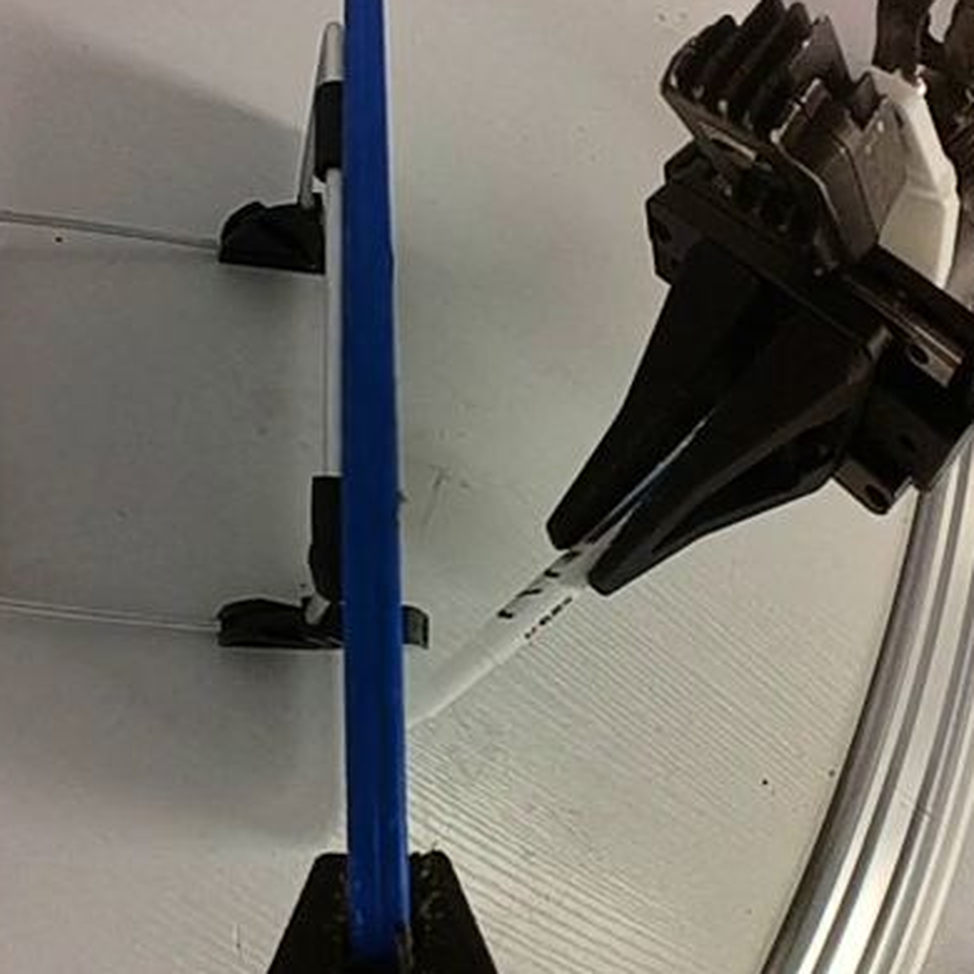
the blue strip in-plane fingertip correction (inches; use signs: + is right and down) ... 0, -2
